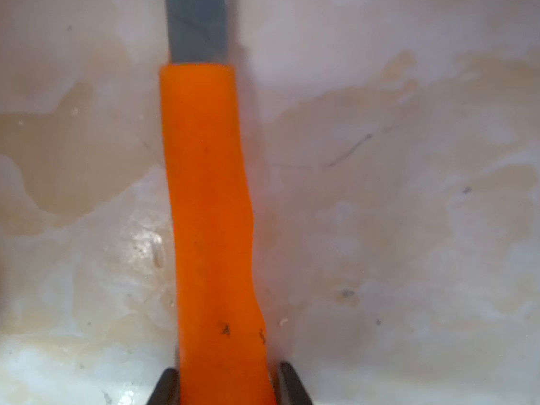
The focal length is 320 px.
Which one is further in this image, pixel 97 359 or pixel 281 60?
pixel 97 359

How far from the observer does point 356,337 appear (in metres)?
0.096

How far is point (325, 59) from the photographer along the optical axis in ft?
0.243

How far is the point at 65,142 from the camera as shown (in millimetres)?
74

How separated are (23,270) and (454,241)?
0.117 meters

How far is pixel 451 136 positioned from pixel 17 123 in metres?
0.104

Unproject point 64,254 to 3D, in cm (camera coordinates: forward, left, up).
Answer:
(8.3, 5.7, -1.3)

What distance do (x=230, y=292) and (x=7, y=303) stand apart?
6.9cm

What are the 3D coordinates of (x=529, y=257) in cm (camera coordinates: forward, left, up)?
(9.1, -6.5, -1.3)

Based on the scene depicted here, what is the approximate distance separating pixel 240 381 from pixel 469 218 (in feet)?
0.224

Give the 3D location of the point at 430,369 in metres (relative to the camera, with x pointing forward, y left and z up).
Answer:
(0.100, -0.046, -0.045)

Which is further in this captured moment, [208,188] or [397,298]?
[397,298]

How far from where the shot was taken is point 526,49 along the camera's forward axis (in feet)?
0.250

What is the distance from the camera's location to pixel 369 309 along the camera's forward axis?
3.69 inches

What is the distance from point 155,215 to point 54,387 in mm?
68

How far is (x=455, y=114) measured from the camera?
7.9cm

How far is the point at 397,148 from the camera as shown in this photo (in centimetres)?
8.1

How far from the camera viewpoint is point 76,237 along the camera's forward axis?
0.082 metres

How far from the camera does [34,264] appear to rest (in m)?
0.084

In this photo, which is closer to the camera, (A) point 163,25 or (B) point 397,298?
(A) point 163,25

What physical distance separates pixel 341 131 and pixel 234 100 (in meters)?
0.026
